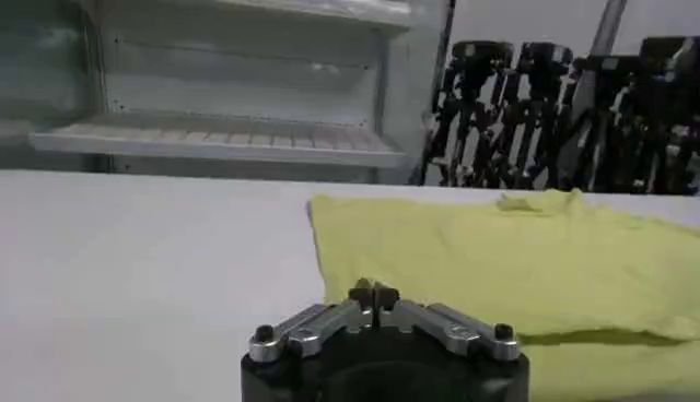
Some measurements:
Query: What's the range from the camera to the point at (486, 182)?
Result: 45.5in
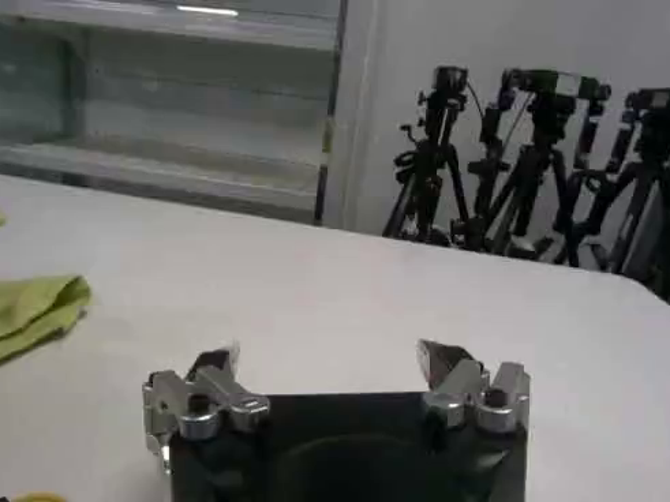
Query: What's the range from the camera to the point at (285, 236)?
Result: 23.3in
